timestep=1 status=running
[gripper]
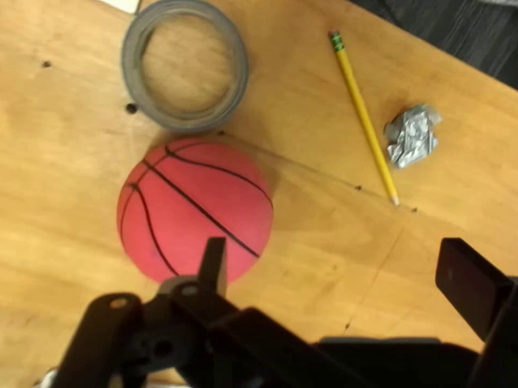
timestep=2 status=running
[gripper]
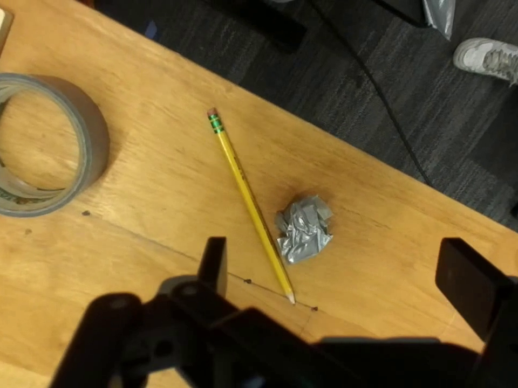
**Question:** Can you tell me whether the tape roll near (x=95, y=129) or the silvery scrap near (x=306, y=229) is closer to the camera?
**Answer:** The tape roll.

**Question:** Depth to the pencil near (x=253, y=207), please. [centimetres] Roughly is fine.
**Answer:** 32 centimeters.

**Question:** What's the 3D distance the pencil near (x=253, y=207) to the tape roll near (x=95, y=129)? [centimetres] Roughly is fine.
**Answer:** 13 centimeters.

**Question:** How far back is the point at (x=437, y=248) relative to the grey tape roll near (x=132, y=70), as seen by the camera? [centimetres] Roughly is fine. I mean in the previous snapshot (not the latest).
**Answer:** 15 centimeters.

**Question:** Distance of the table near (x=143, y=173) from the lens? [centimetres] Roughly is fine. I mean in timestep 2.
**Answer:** 31 centimeters.

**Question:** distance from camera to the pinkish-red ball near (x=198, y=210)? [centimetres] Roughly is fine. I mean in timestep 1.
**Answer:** 28 centimeters.

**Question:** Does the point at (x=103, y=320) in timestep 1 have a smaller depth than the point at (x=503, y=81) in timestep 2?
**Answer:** Yep.

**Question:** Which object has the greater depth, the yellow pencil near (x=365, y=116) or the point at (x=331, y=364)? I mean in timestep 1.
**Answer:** The yellow pencil near (x=365, y=116).

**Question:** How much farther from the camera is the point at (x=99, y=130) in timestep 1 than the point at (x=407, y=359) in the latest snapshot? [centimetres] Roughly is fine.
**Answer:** 25 centimeters.

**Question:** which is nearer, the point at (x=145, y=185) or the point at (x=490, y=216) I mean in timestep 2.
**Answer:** The point at (x=145, y=185).

